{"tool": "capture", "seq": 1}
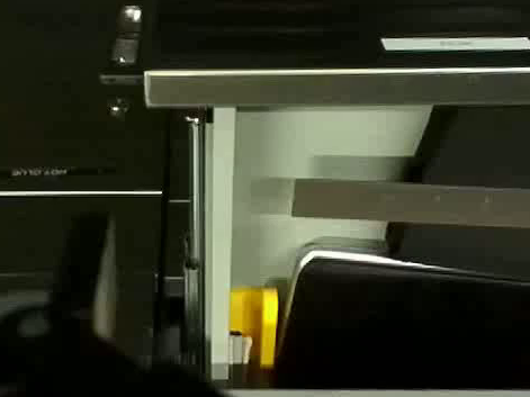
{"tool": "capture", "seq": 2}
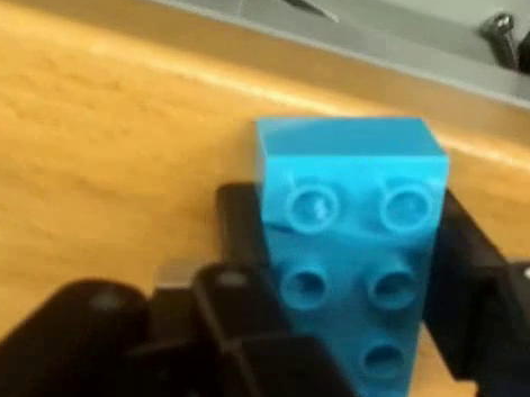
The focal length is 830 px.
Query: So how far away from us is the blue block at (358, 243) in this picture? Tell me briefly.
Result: Around 14.9cm.
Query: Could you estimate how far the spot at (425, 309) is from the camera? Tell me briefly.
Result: 15.8cm or so.
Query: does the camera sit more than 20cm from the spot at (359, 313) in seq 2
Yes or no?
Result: no
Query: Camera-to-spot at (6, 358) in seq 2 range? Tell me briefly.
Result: About 10.2cm.
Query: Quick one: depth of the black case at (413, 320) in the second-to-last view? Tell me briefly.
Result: 51.5cm or so.
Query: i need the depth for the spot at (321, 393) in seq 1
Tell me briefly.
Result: Approximately 50.1cm.
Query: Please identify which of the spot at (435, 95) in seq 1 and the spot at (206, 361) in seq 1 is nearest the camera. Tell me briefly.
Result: Going with the spot at (435, 95) in seq 1.
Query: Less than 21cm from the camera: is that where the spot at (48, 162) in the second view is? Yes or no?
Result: yes
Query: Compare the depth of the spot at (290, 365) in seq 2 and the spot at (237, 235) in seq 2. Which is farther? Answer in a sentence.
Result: I'd go with the spot at (237, 235) in seq 2.
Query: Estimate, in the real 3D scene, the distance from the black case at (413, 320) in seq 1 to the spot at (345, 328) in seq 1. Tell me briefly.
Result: 4.2cm or so.
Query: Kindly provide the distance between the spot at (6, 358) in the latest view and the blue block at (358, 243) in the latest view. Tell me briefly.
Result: Somewhere around 6.9cm.
